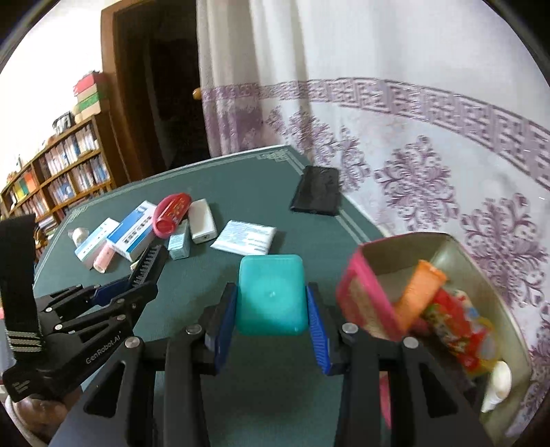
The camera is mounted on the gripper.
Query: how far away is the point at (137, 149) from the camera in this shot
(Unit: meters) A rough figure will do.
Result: I'd say 1.34 m.
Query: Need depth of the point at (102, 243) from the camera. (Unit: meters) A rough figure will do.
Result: It's roughly 0.30 m from the lens.
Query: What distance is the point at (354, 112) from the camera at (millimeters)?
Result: Roughly 256 mm from the viewpoint.
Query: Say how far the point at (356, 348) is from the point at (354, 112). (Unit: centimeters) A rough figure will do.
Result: I get 31 cm.
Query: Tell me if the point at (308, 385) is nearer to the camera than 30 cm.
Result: Yes
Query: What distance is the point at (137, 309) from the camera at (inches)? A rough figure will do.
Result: Roughly 6 in.
